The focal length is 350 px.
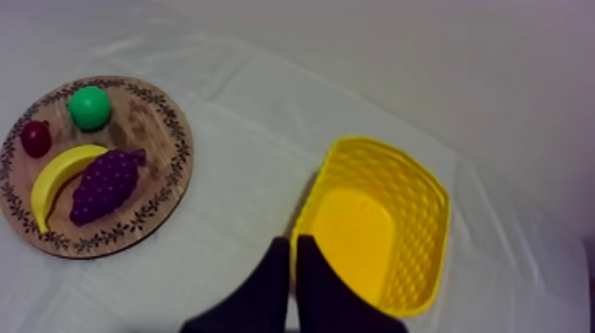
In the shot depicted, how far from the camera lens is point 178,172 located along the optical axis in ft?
1.432

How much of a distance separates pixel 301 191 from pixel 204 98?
0.714 feet

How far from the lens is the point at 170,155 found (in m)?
0.448

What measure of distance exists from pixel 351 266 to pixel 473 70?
386mm

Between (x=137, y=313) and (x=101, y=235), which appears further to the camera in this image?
(x=101, y=235)

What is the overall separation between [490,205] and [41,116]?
804mm

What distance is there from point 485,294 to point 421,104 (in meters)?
0.361

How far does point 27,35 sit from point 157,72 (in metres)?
0.331

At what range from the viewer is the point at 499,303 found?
48.4 cm

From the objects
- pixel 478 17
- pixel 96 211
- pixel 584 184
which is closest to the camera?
pixel 96 211

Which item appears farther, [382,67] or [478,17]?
[382,67]

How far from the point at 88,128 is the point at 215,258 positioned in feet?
0.858

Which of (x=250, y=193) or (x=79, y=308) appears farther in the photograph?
(x=250, y=193)

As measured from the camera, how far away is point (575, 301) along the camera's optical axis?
1.763 feet

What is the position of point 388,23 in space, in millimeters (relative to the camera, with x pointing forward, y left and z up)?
(538, -138, 245)

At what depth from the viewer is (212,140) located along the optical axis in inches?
19.46

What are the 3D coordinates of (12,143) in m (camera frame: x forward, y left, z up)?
(0.374, 0.437, 0.035)

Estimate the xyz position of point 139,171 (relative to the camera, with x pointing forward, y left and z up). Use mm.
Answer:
(428, 227, -5)

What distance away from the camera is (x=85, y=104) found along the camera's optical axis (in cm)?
40.0

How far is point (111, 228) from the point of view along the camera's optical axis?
1.213ft

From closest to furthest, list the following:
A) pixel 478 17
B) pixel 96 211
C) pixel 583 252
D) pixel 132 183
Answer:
pixel 96 211 < pixel 132 183 < pixel 478 17 < pixel 583 252

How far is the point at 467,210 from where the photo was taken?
1.877 feet

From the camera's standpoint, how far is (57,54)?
489 mm
